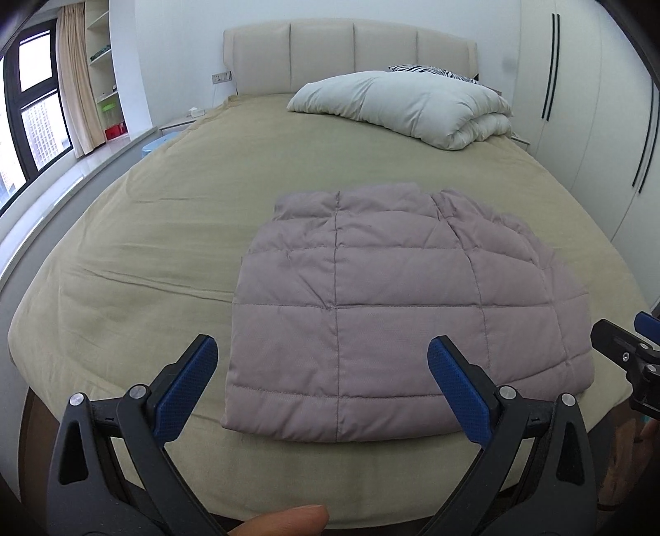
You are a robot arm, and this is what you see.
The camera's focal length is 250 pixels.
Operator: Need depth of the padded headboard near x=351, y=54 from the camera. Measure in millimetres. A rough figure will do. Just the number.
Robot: 1250
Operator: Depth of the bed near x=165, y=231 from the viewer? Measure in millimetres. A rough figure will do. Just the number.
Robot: 378
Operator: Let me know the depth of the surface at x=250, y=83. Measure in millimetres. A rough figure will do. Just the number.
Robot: 1358
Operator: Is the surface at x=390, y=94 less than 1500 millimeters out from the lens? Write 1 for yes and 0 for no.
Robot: 1
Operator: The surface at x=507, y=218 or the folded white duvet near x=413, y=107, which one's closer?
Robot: surface at x=507, y=218
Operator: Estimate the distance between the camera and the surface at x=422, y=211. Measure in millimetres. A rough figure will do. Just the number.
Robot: 319
